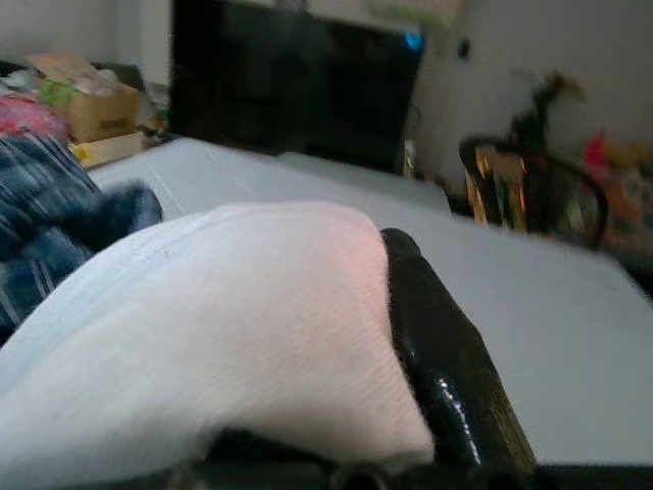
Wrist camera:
What's the distance from my viewpoint to the point at x=287, y=425? Report lengths in millimeters. A rough figure will do. Answer in a sentence.
The depth is 67mm.
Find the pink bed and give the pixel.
I can't tell, because I don't see any pink bed.
I'd like the distance from the camera to the white cloth at pixel x=236, y=316. Report lengths in millimeters. A rough figure will do. Tell me briefly.
Roughly 78mm.
